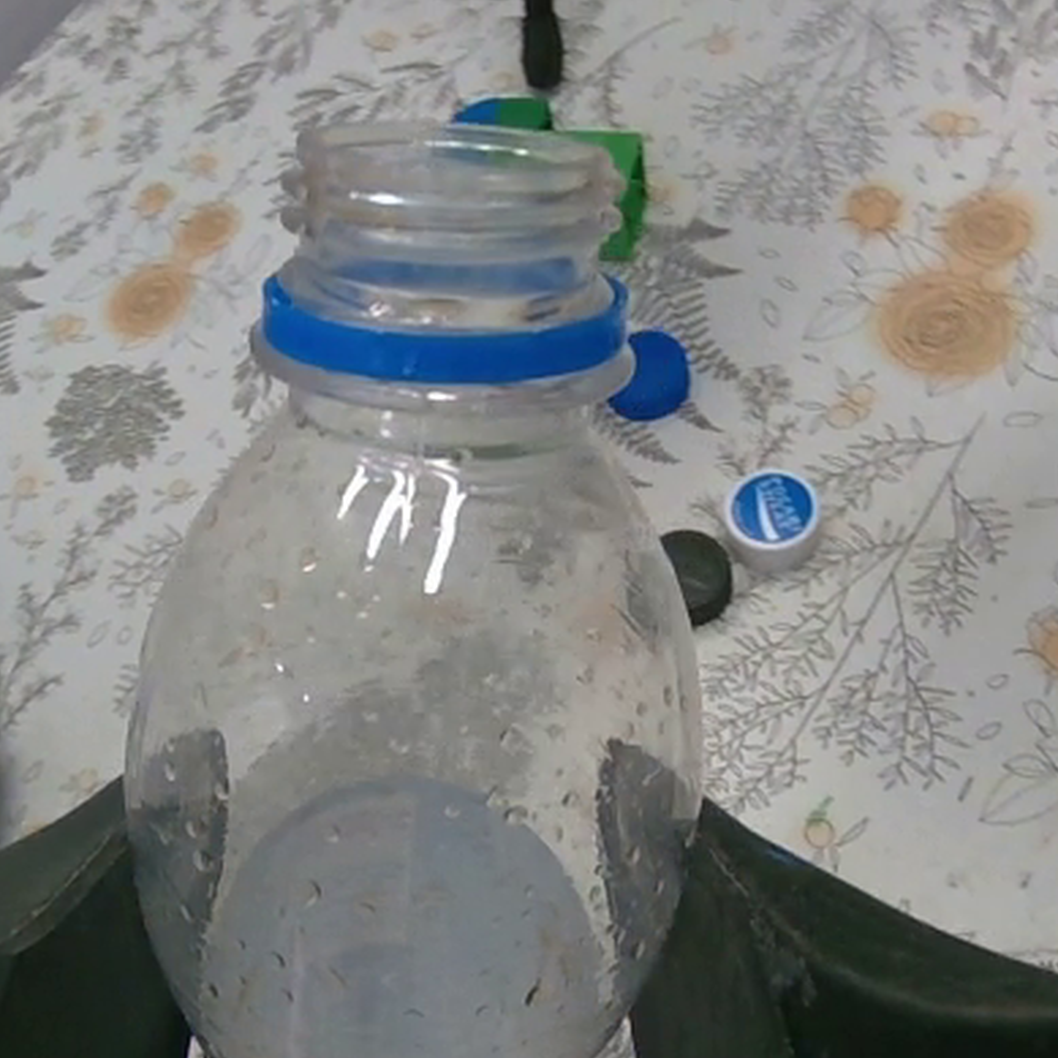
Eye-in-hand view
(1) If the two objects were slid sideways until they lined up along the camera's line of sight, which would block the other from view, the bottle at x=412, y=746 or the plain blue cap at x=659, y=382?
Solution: the bottle
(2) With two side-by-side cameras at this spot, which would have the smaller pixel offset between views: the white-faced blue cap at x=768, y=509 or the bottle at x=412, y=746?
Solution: the white-faced blue cap
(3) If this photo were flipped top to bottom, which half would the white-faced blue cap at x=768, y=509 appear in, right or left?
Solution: right
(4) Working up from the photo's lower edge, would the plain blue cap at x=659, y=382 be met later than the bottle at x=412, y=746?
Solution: yes
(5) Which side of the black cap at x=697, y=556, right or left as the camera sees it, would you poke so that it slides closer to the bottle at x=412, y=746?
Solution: right
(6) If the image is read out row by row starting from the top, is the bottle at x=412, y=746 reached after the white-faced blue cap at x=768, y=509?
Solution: yes
